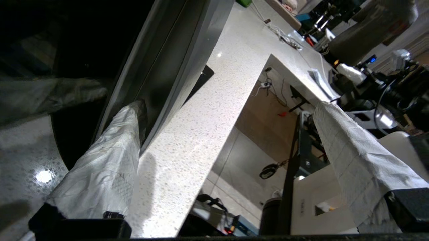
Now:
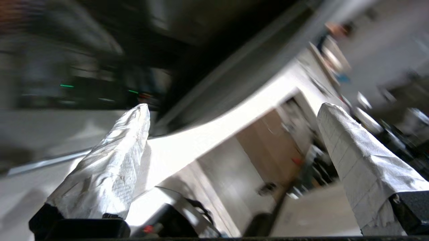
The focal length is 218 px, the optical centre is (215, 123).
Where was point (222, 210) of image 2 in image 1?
[228, 188]
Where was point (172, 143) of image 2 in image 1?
[157, 204]
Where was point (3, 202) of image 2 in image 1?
out of view
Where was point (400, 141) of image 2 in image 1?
[388, 84]
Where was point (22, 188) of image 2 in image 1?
out of view
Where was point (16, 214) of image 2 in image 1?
out of view
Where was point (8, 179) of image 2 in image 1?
out of view
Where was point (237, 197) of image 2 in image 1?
[239, 171]
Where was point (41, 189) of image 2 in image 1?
out of view
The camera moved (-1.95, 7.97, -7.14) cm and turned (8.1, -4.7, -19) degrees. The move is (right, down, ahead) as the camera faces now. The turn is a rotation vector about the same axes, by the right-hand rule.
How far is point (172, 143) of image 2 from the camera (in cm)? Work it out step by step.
In image 1: (157, 204)
Lens distortion: small
Without the rotation = (157, 204) rotated by (-8.1, 4.7, 19) degrees = (144, 216)
Parallax in y = 216 - 143 = 73 px
Pixels from centre = 216 - 123 = 93 px
Depth = (focal length × move down - pixels from centre × move ahead) / parallax = (218 × 7.97 - 93 × (-7.14)) / 73 = (1737.46 - (-664.02)) / 73 = 2401.48 / 73 = 32.9 cm
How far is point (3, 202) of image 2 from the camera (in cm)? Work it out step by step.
In image 1: out of view, so can't triangulate
Estimated depth ≈ 18.2 cm
